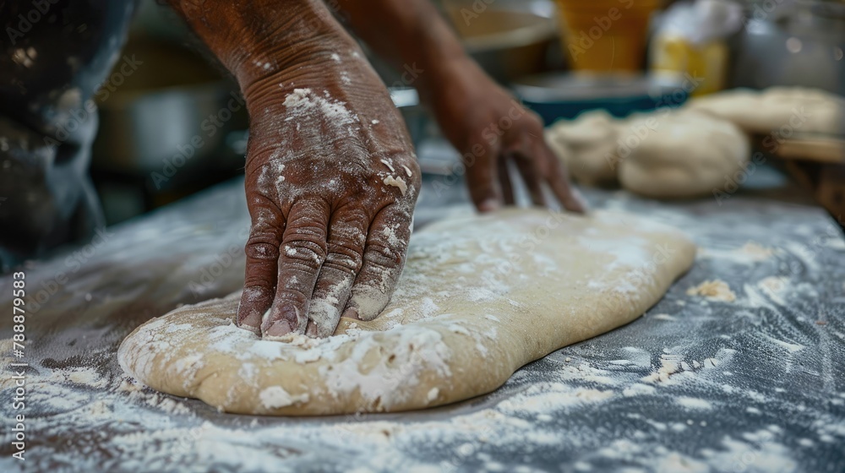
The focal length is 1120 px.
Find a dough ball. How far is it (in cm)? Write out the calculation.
Pixel: (681, 154)
Opposite edges: (620, 157), (749, 150)
Size in the image = sqrt((749 - 620)^2 + (157 - 150)^2) = 129 px
Actual size: about 12.8 cm
Depth = focal length * actual size / size in the image = 1120 * 12.8 / 129 = 111.1 cm
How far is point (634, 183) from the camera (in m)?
1.131
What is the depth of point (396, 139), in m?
0.766
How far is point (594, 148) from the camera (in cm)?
116.4
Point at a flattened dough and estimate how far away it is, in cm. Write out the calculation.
Pixel: (427, 319)
Opposite edges: (152, 387), (693, 252)
Size in the image = sqrt((693 - 152)^2 + (387 - 252)^2) = 558 px
Actual size: about 36.7 cm
Depth = focal length * actual size / size in the image = 1120 * 36.7 / 558 = 73.7 cm
